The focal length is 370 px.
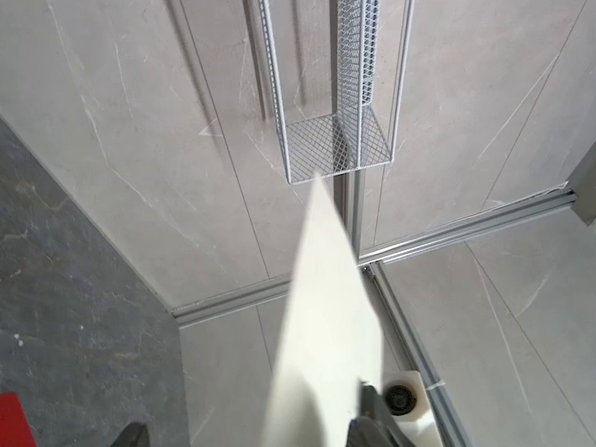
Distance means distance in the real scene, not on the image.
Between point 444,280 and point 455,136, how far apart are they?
0.323m

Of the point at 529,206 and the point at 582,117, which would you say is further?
the point at 529,206

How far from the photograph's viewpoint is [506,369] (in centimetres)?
76.4

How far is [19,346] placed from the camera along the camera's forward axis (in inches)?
11.80

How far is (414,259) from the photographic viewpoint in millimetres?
906

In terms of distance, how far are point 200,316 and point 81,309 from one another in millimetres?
442

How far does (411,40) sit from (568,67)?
30.9cm

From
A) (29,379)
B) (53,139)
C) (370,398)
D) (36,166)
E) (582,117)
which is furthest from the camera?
(582,117)

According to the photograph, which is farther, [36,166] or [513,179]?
[513,179]

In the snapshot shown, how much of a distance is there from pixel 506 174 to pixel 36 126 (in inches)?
33.61

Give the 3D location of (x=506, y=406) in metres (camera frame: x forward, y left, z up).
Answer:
(0.727, -0.373, -0.315)

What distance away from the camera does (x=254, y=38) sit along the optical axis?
0.440 m

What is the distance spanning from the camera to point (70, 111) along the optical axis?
42.0 centimetres

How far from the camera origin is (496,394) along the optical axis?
740 mm

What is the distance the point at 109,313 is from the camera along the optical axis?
0.489 m

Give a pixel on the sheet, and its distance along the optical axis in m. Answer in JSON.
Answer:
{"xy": [327, 334], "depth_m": 0.128}

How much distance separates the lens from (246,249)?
0.746 meters

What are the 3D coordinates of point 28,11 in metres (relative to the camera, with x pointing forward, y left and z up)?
(0.336, 0.265, 0.195)
